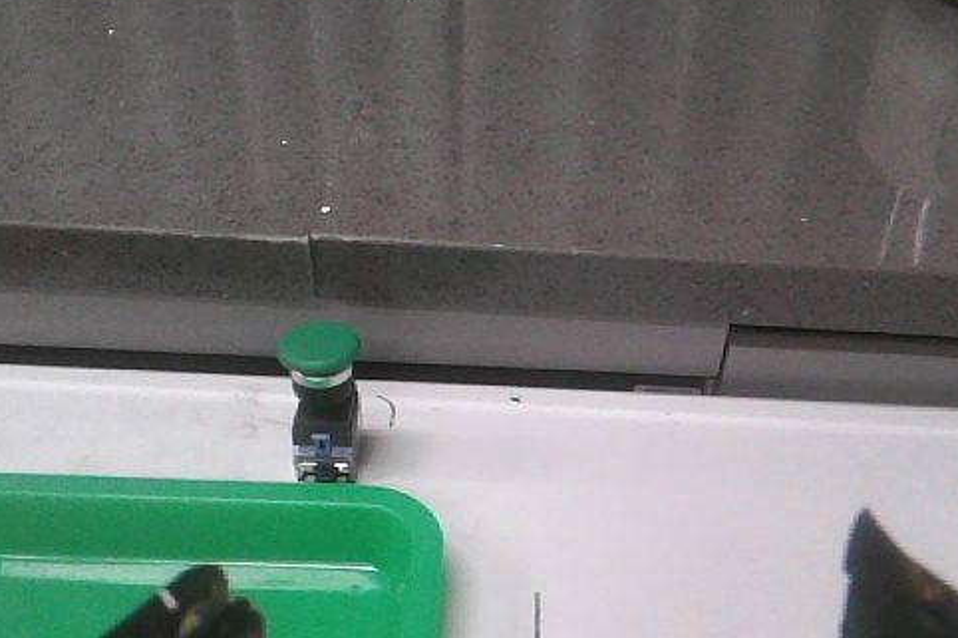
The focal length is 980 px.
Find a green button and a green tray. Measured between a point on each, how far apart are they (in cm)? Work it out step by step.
Green button: at (317, 348), depth ~ 45.6 cm
Green tray: at (16, 567), depth ~ 43.6 cm
Difference across the image ~ 16.0 cm
Depth difference = 45.6 - 43.6 = 2.0 cm
Straight-line distance = sqrt(difference across the image**2 + depth difference**2) = sqrt(16.0**2 + 2.0**2) = 16.1 cm
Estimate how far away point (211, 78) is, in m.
0.652
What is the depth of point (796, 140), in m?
0.626
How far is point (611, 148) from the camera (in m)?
0.603
